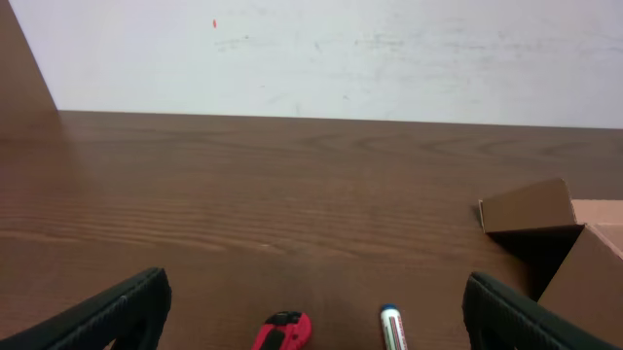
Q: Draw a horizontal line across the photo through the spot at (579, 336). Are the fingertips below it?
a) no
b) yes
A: a)
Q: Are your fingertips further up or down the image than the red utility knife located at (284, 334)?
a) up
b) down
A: a)
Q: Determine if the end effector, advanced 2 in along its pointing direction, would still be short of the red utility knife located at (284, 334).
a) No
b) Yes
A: b)
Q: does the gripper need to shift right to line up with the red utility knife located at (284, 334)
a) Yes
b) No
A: b)
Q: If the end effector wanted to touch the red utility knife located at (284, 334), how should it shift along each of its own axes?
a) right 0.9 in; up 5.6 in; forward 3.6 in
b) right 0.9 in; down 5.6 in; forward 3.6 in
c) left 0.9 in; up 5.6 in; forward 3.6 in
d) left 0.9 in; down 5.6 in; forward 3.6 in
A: d)
